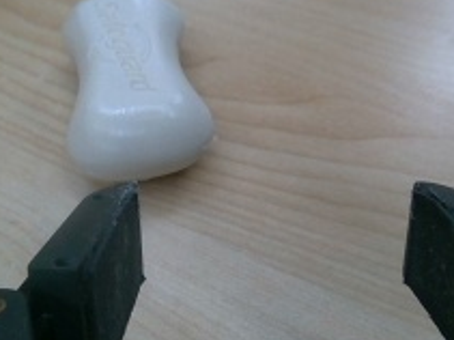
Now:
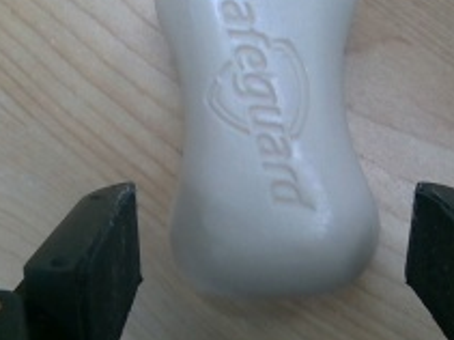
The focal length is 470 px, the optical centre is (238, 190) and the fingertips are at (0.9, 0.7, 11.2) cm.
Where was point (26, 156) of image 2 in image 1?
out of view
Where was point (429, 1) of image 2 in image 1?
[234, 40]
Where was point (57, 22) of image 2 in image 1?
out of view
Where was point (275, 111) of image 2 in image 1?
[131, 52]
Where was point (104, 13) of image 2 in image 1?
[30, 67]
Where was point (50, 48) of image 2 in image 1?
out of view
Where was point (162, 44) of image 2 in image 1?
[69, 76]
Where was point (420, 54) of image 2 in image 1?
[236, 63]
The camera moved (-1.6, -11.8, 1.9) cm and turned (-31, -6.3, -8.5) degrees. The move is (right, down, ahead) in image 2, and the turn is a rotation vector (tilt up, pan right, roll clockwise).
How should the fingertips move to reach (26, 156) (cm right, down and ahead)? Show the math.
Same point in image 1: out of view, so can't triangulate
Depth ≈ 13.8 cm
Right of the camera = (x − centre x) × depth ÷ focal length = (26 − 238) × 13.8 ÷ 470 = -6.2 cm
Down from the camera = (y − centre y) × depth ÷ focal length = (156 − 190) × 13.8 ÷ 470 = -1.0 cm
From the fingertips = (right, down, depth) − fingertips = (-6.2, -1.0, 13.8) − (0.9, 0.7, 11.2) = (-7.1, -1.7, 2.6) cm
Would closing now pinch that exact spot? no
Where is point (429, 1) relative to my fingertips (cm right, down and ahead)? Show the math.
Same point in image 1: (234, 40)
Lens distortion: small
With the camera's turn undone = (234, 40) rotated by (31, 6.3, 8.5) degrees = (355, -341)
Parallax in y = -341 − 1 = -342 px
Pixels from centre = -341 − 190 = -531 px
Depth = (focal length × move down − pixels from centre × move ahead) ÷ parallax = (470 × (-11.8) − (-531) × 1.9) ÷ (-342) = (-5546 − (-1008.9)) ÷ (-342) = -4537.1 ÷ (-342) = 13.3 cm
Right of the camera = (x − centre x) × depth ÷ focal length = (429 − 238) × 13.3 ÷ 470 = 5.4 cm
Down from the camera = (y − centre y) × depth ÷ focal length = (1 − 190) × 13.3 ÷ 470 = -5.3 cm
From the fingertips = (right, down, depth) − fingertips = (5.4, -5.3, 13.3) − (0.9, 0.7, 11.2) = (4.5, -6.0, 2.1) cm
Would closing now pinch that exact spot? no
